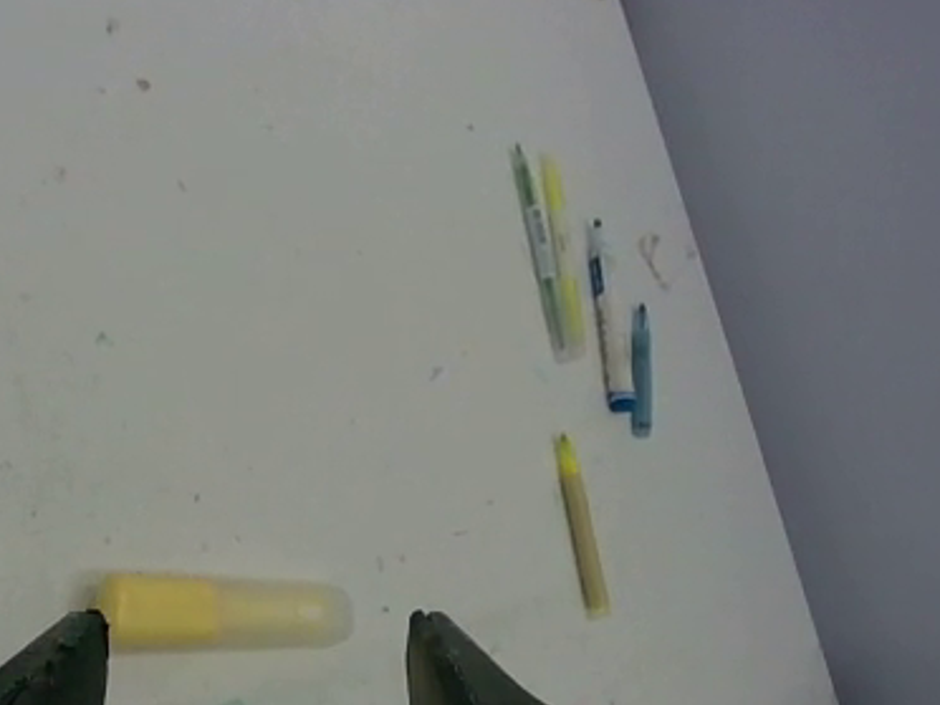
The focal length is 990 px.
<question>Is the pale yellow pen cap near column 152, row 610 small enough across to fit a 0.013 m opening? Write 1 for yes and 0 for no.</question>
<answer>0</answer>
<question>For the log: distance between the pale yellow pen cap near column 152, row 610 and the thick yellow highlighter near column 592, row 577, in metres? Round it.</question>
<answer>~0.30 m</answer>
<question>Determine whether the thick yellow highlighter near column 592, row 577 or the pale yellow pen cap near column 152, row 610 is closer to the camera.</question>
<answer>the pale yellow pen cap</answer>
